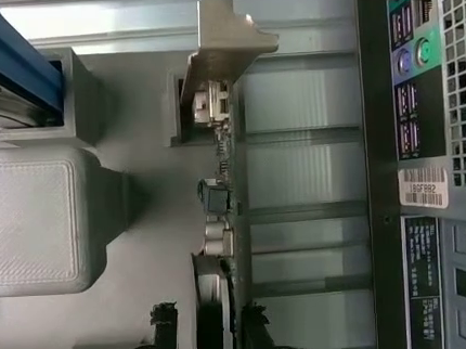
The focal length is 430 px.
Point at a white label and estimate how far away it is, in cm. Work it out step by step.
Location: (422, 185)
Endpoints: (423, 167), (423, 206)
Size in pixels = 206 - 167 = 39 px
Real size: about 1.8 cm
Distance from the camera = focal length * real size / size in pixels = 430 * 1.8 / 39 = 19.8 cm
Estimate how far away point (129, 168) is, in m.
0.220
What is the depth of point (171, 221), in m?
0.221
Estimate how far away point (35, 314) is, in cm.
22.0
